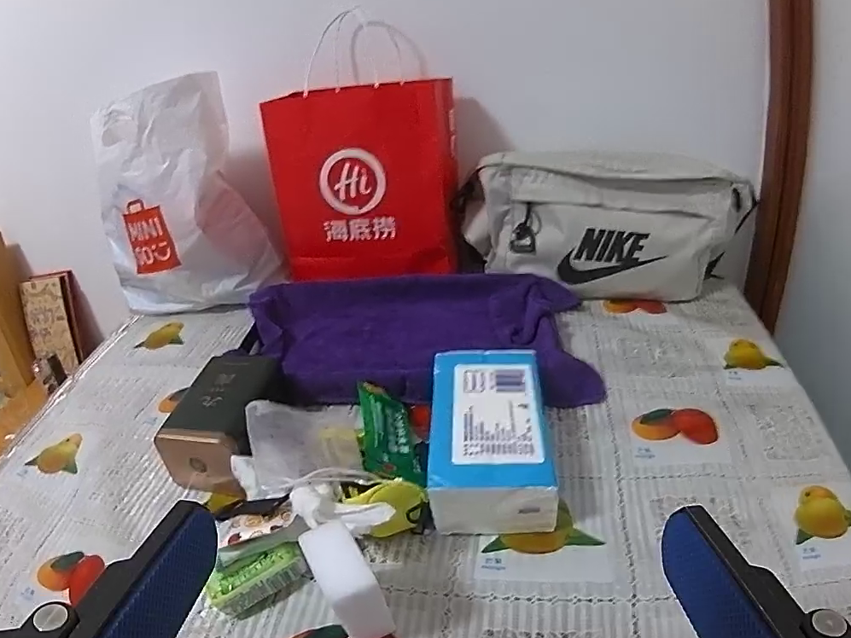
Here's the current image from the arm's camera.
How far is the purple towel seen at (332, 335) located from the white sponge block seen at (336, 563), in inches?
15.0 in
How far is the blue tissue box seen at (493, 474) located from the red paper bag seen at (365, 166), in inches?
17.0 in
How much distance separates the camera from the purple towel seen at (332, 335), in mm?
612 mm
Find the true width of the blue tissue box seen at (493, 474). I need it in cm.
8.6 cm
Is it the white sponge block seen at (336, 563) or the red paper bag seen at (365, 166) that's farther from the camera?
the red paper bag
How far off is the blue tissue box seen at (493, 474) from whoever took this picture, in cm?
34.8 cm
